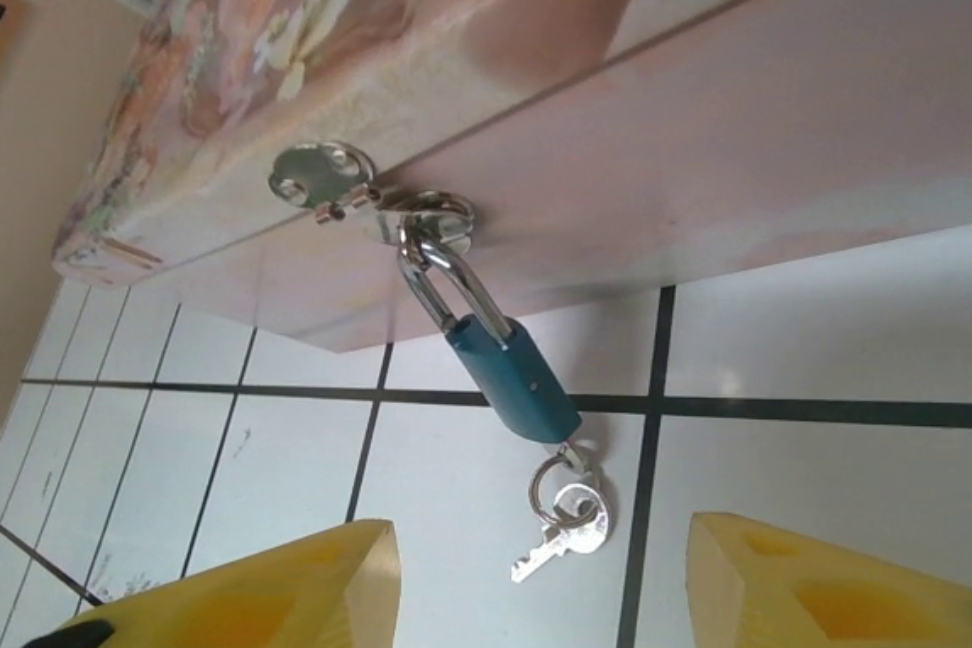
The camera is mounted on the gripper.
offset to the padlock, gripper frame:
0.9 centimeters to the left; 1.0 centimeters up; 4.0 centimeters forward.
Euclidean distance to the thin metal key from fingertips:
5.3 centimeters.
